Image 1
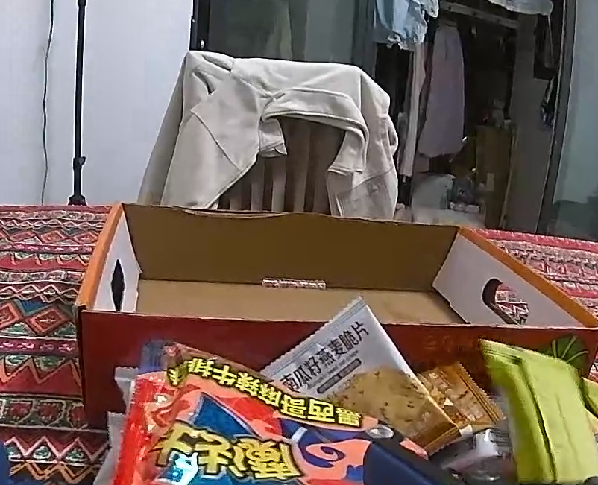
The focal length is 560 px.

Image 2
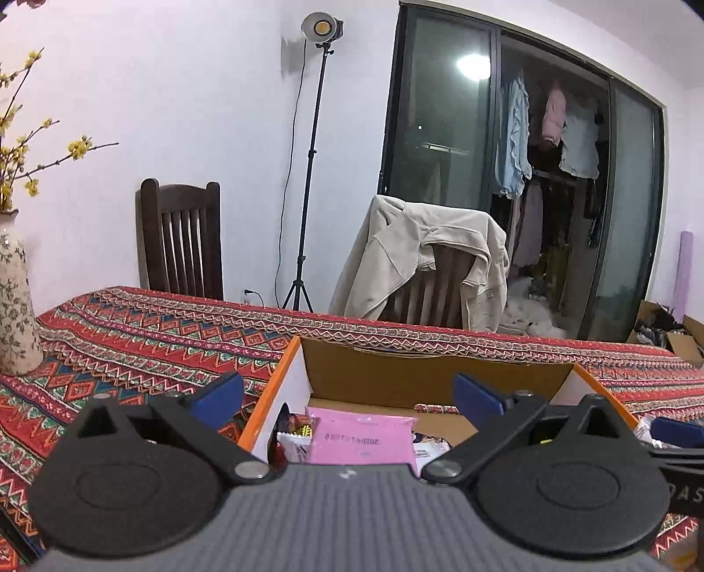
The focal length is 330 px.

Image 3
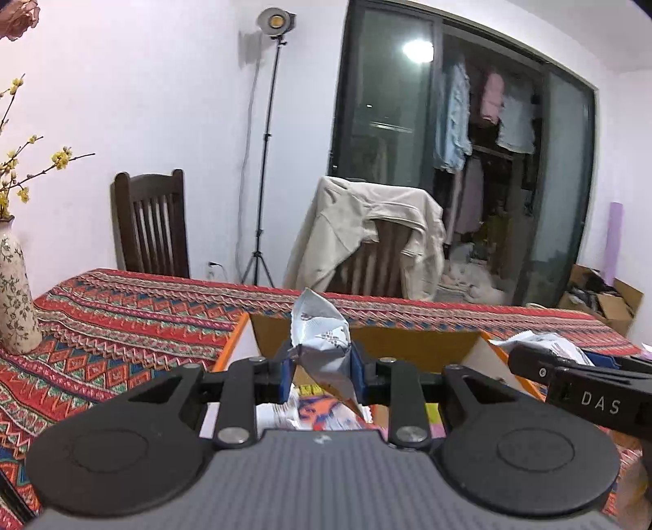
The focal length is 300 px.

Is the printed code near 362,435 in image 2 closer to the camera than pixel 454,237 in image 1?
yes
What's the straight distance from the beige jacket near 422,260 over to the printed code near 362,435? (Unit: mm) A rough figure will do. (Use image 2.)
951 mm
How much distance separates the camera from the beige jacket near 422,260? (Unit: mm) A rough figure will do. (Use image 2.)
1080 mm
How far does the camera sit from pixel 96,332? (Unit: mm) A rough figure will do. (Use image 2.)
379 mm
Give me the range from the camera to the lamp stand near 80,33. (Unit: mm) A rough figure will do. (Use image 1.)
1639 mm
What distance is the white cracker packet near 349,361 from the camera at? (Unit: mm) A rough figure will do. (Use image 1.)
261 mm
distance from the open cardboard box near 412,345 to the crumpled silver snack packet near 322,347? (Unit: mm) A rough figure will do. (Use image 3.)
282 mm
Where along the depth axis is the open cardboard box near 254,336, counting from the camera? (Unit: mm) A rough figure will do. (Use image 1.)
270 mm
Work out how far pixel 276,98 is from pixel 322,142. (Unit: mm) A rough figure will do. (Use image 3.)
396 mm
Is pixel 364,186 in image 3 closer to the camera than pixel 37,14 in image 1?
yes
